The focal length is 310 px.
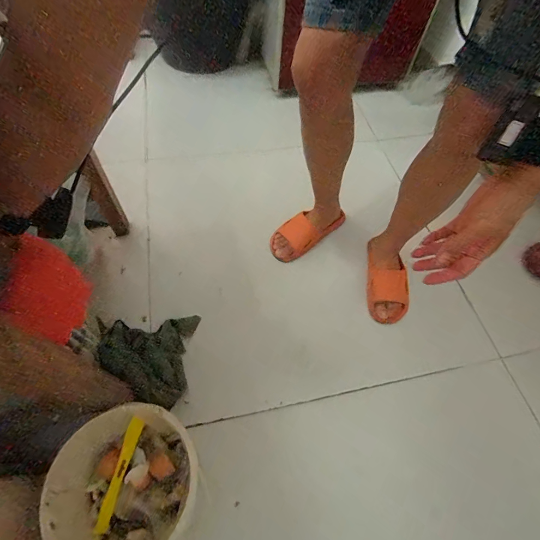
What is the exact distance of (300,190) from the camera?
3.205 ft

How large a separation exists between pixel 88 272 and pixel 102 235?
10.9 cm

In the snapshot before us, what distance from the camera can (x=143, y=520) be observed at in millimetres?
480

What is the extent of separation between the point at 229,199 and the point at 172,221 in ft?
0.617

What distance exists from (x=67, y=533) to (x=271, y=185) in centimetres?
88.6

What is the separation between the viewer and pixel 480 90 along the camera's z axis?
0.432 m

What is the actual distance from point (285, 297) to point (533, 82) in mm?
657

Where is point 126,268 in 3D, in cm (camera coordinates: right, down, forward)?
(-37.1, -0.4, 80.9)

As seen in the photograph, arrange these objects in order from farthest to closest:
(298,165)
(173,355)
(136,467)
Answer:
(298,165) > (173,355) > (136,467)

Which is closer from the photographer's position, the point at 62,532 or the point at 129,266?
the point at 62,532

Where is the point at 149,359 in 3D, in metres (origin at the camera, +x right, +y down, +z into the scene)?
(-0.249, 0.185, 0.646)

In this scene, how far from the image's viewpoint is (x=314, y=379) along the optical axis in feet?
2.499

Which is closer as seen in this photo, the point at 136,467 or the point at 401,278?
the point at 136,467

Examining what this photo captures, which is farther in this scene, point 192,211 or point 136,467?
point 192,211

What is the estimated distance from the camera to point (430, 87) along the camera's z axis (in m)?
1.260

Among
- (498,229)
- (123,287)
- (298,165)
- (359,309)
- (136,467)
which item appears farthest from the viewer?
(298,165)

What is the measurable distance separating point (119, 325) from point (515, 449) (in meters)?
0.930

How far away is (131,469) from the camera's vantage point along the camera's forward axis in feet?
1.689

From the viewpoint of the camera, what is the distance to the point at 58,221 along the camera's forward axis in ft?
1.470

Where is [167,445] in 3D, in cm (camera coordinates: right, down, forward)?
(-16.9, 29.0, 51.7)

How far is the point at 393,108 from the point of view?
4.281 feet

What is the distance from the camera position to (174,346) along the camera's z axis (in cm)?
68.8

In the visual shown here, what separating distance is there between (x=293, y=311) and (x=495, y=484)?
1.968ft
